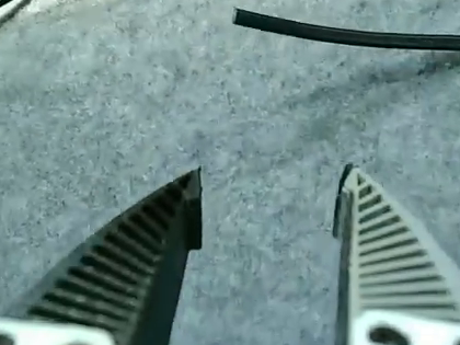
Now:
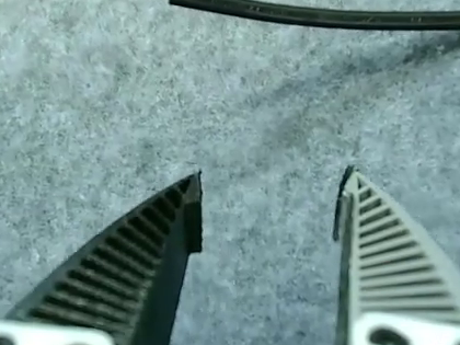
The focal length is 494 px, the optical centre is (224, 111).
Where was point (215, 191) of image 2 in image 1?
[258, 174]
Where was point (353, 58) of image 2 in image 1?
[375, 70]
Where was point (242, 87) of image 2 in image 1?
[282, 89]
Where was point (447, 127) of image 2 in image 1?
[450, 128]
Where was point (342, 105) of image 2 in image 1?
[365, 107]
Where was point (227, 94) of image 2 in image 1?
[269, 95]
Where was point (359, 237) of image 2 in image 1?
on the gripper
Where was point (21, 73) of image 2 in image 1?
[90, 72]
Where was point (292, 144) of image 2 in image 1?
[324, 137]
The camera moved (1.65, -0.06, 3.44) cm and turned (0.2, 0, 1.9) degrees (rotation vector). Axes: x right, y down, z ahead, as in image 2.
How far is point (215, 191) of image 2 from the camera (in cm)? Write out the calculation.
In image 1: (258, 174)
Lens distortion: small
With the camera's turn undone = (258, 174) rotated by (-0.2, 0, -1.9) degrees = (260, 175)
Disparity in x = 260 - 215 = 45 px
Pixels from centre = 260 - 224 = 36 px
Depth = (focal length * move right - pixels from centre * move ahead) / disparity = (494 * 1.65 - 36 * 3.44) / 45 = (815.1 - 123.84) / 45 = 691.26 / 45 = 15.4 cm
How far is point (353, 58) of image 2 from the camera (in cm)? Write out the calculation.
In image 1: (375, 70)
Lens distortion: small
With the camera's turn undone = (375, 70) rotated by (-0.2, 0, -1.9) degrees = (374, 67)
Disparity in x = 374 - 353 = 21 px
Pixels from centre = 374 - 224 = 150 px
Depth = (focal length * move right - pixels from centre * move ahead) / disparity = (494 * 1.65 - 150 * 3.44) / 21 = (815.1 - 516) / 21 = 299.1 / 21 = 14.2 cm
